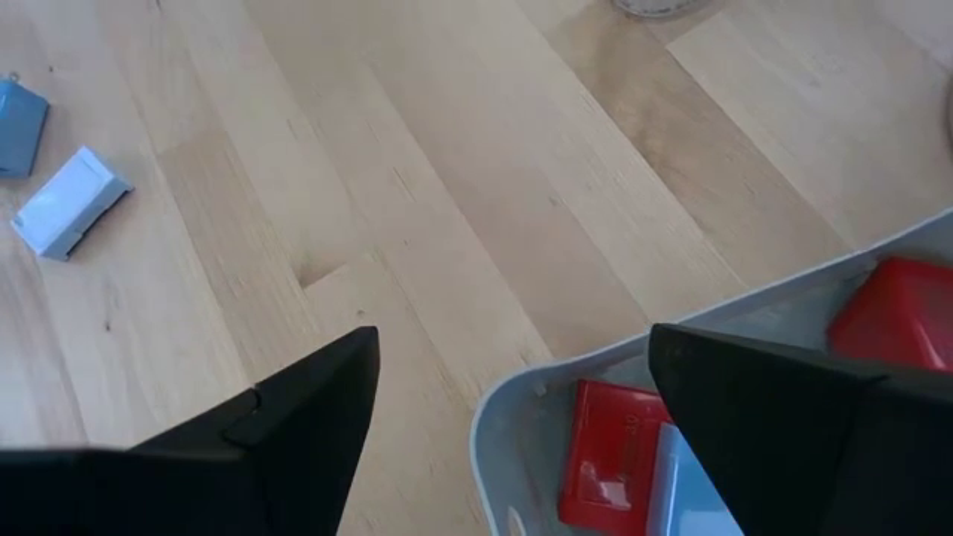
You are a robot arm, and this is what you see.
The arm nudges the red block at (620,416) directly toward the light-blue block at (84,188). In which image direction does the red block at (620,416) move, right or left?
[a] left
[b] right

a

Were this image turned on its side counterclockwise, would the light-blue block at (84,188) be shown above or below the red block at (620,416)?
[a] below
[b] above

a

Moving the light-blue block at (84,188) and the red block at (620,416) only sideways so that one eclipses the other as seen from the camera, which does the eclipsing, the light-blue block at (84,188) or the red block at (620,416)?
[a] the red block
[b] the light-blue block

a

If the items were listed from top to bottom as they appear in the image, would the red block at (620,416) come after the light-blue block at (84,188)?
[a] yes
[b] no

a

